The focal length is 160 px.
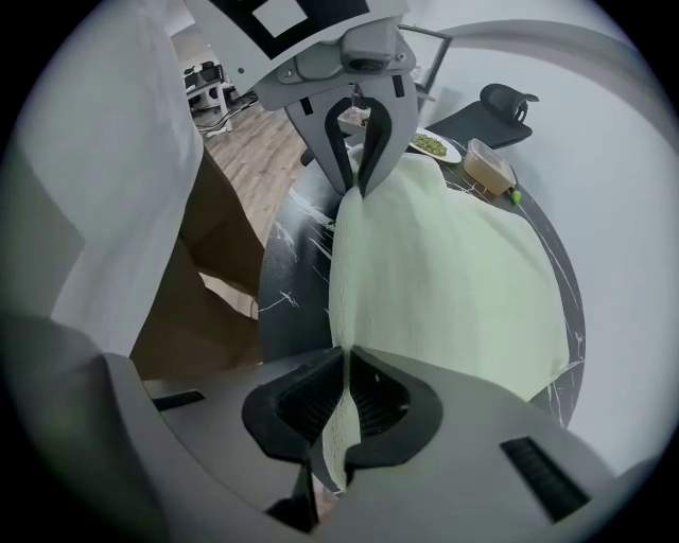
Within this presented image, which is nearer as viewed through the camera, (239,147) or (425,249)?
(425,249)

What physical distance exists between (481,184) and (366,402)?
40.7 cm

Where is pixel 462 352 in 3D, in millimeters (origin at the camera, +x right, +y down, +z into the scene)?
(106, 75, 119)

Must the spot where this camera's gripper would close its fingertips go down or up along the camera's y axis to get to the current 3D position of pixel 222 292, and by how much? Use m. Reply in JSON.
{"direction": "down", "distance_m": 0.072}

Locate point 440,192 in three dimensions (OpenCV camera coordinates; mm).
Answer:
(120, -99, 174)

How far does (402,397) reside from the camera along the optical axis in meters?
0.055

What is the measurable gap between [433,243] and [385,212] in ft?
0.187

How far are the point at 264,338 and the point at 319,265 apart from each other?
75 mm

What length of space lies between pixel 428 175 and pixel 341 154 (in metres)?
0.123

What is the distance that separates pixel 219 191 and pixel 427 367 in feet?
0.995

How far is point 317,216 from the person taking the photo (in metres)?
0.159

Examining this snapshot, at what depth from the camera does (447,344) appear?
121mm

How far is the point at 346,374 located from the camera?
98 millimetres

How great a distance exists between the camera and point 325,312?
124mm

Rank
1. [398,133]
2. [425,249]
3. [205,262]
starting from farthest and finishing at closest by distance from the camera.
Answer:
[205,262], [425,249], [398,133]

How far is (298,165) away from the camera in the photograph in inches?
48.54

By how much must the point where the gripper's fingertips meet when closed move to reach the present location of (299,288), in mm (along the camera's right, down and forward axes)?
(-31, -38, 22)

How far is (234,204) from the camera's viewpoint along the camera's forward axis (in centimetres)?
23.2

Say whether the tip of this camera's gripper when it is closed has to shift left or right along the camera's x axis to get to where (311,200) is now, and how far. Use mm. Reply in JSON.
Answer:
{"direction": "left", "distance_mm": 31}

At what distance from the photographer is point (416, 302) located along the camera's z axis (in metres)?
0.131

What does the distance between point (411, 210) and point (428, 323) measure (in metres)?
0.114

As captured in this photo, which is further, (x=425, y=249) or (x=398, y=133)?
(x=425, y=249)

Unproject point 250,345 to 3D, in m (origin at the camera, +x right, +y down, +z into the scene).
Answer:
(-0.190, 0.149, 0.277)

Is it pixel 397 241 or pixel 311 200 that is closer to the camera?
pixel 397 241

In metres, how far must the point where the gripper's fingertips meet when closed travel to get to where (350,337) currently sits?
0.014

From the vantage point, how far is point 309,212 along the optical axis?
0.160m

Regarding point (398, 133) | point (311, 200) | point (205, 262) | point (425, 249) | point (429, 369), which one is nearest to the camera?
point (429, 369)
